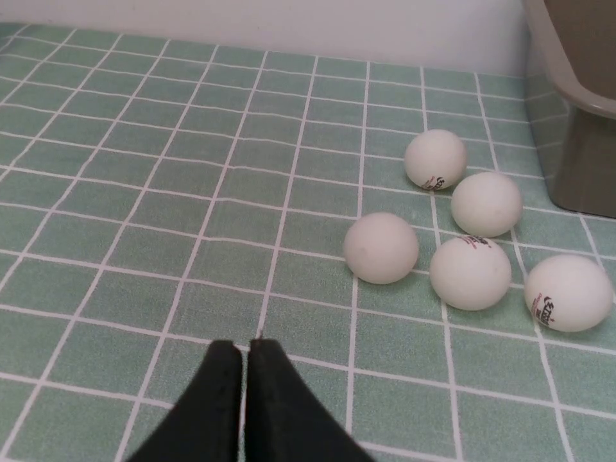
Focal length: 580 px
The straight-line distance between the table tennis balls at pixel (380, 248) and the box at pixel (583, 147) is 14 centimeters.
